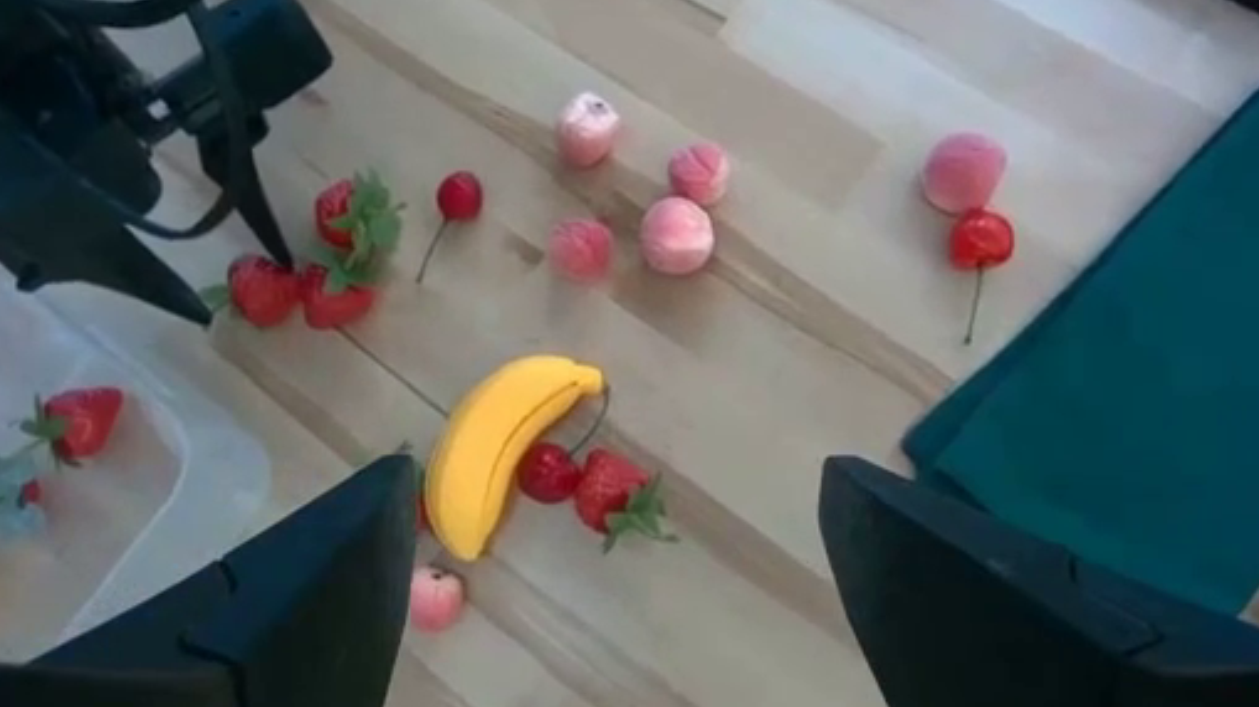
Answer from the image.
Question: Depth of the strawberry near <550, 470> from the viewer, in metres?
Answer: 0.333 m from the camera.

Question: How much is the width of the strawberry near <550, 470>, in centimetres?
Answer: The strawberry near <550, 470>: about 2.4 cm.

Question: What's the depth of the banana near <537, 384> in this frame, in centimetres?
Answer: 33.5 cm or so.

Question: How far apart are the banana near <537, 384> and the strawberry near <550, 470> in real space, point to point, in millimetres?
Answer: My estimate is 36 mm.

